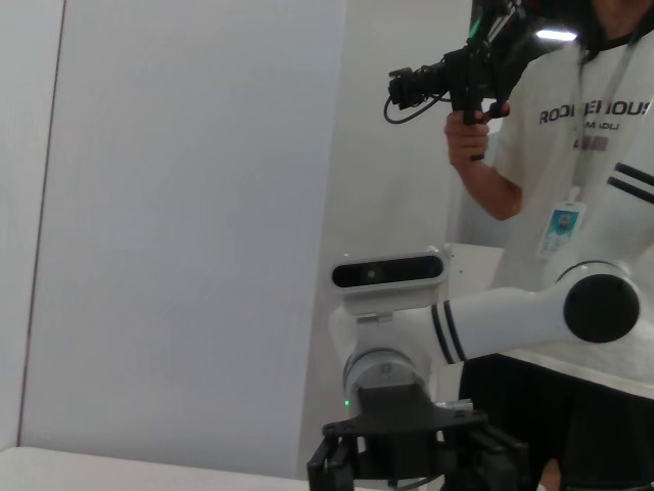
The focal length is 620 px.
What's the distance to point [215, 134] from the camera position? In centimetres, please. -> 88 centimetres
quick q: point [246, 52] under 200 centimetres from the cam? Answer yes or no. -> yes
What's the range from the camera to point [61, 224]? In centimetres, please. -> 86 centimetres
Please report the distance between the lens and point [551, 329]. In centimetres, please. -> 61 centimetres
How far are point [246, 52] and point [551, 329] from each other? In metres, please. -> 0.56 metres
